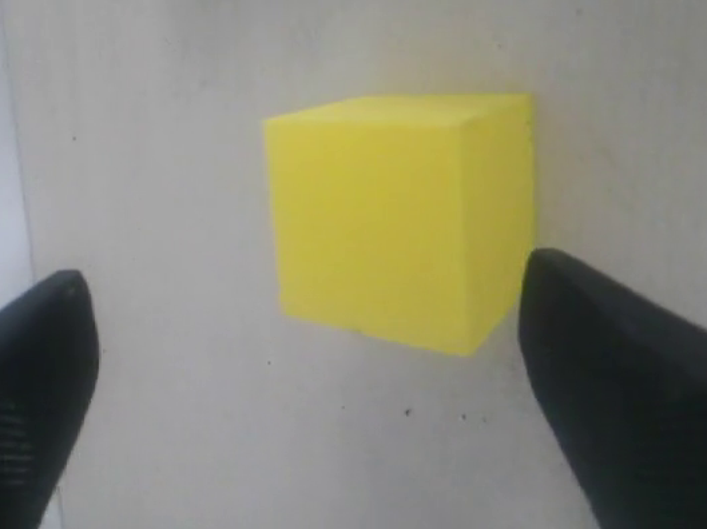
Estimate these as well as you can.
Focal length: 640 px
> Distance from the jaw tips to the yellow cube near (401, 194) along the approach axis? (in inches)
Roughly 2.0 inches.
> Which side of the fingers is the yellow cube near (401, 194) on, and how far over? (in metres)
Close to 0.029 metres right.
